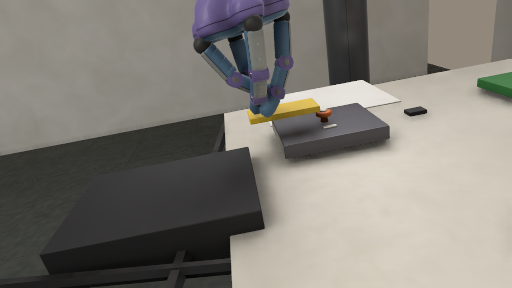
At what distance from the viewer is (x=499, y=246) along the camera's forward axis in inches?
11.94

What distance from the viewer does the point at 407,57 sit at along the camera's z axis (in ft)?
11.221

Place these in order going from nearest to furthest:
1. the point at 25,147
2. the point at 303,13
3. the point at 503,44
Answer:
the point at 503,44 → the point at 303,13 → the point at 25,147

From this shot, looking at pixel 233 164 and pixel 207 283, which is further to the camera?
pixel 207 283

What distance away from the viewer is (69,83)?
3196mm

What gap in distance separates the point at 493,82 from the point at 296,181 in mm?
432

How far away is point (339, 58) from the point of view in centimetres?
123.1

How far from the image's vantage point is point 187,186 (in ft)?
1.472

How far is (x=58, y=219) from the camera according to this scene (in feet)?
6.712

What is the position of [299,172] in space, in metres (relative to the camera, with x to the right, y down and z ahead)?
(0.061, 0.040, 0.485)

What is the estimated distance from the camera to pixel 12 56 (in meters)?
3.062

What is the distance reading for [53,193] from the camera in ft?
7.838

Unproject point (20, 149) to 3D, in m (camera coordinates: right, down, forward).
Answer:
(-2.300, 0.054, 3.383)

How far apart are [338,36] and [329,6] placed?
104 mm

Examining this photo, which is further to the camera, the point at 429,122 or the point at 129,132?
the point at 129,132

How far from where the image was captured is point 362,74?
1246 millimetres

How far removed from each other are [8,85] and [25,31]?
53.3 cm

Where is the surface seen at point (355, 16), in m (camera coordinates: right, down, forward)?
(0.334, -0.428, 1.164)

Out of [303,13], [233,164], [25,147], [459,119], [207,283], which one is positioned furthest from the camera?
[25,147]

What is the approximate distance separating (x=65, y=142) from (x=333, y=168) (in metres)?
3.528

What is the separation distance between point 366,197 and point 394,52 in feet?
11.043

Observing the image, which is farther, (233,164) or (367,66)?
(367,66)

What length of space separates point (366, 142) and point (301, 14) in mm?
2917
